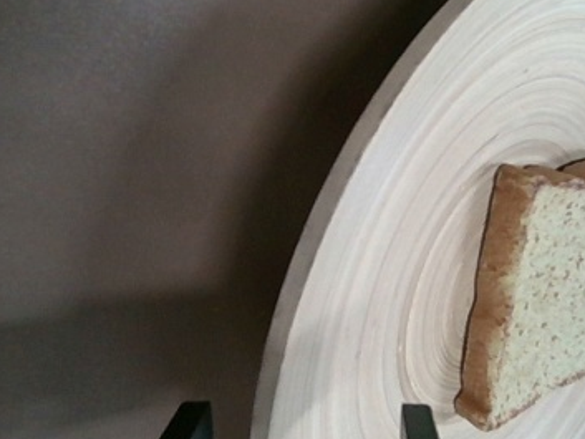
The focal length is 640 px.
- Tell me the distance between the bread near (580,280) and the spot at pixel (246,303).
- 163 mm.
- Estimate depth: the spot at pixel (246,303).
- 206 mm.
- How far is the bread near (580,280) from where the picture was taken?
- 280 mm.
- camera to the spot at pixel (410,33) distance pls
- 216 mm.
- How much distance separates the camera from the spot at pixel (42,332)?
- 165 mm.
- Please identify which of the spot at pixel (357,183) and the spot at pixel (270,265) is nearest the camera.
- The spot at pixel (357,183).
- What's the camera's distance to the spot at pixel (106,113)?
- 159 mm.
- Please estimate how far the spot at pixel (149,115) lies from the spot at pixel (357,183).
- 55 mm.
